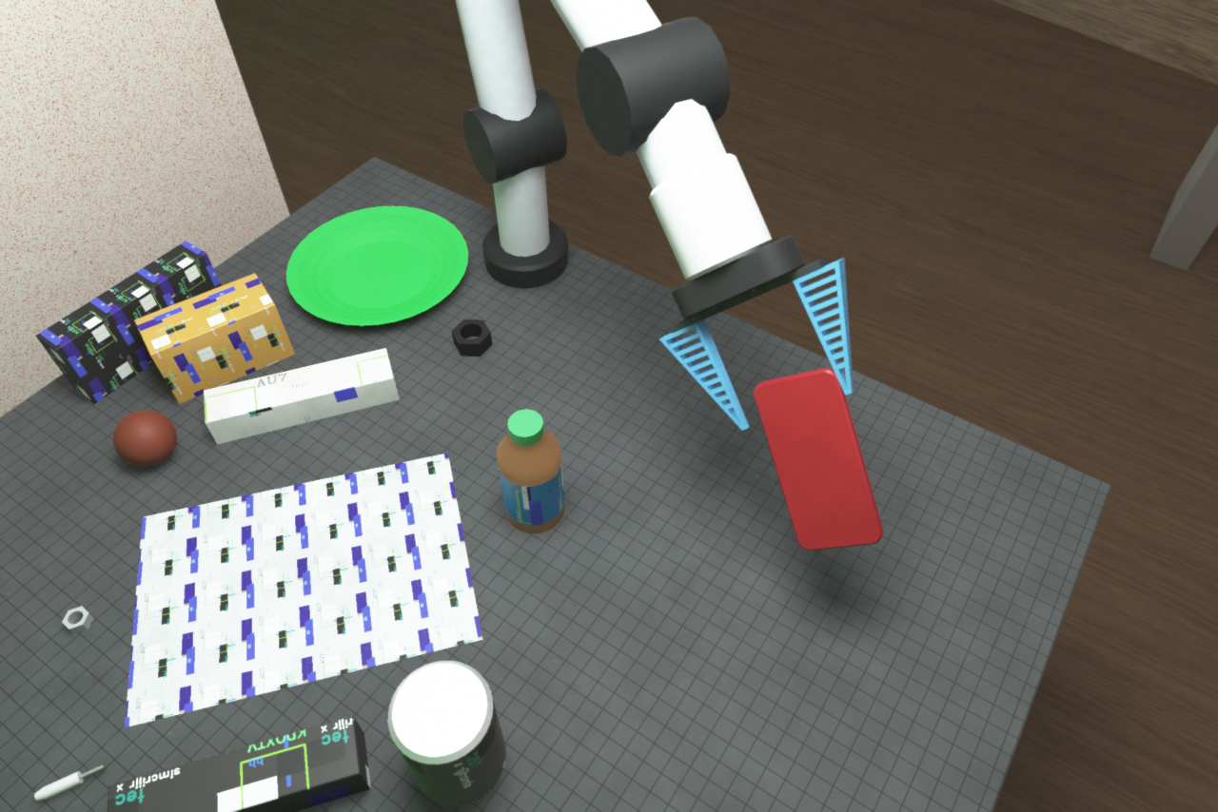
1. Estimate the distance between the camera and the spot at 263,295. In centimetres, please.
92.8
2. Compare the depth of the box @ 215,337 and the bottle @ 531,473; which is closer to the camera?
bottle
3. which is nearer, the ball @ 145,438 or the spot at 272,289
ball @ 145,438
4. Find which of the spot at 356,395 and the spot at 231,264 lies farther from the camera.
spot at 231,264
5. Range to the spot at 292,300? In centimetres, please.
103.4
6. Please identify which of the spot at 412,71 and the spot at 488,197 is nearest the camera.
spot at 488,197
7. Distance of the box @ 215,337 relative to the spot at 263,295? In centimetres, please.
6.6
